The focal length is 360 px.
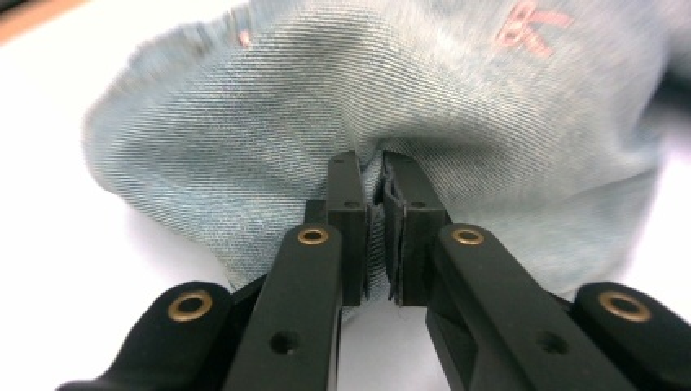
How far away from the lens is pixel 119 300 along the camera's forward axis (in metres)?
0.14

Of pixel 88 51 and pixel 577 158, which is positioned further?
pixel 88 51

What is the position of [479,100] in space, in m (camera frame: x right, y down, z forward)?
(0.039, -0.028, 0.103)

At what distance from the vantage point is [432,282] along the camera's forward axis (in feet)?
0.27

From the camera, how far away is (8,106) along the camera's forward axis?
0.22 meters

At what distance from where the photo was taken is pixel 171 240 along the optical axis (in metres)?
0.16

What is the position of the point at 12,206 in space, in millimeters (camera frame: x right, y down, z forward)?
(-168, 5, 177)

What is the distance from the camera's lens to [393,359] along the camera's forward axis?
0.414 feet

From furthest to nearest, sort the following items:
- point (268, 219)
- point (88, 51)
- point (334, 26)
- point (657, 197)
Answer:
point (88, 51) > point (657, 197) > point (268, 219) > point (334, 26)

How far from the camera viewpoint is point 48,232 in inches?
6.57

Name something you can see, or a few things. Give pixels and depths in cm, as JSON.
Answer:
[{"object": "denim", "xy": [245, 139], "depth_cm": 11.2}]

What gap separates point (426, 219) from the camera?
8.4 cm

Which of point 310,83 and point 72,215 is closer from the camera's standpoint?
point 310,83

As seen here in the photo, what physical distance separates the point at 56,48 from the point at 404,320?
1.006 ft

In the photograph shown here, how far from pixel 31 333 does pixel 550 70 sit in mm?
222

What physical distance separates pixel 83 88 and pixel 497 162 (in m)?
0.25

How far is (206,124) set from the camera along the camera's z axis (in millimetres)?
107

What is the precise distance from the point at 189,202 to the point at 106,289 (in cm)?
6.7
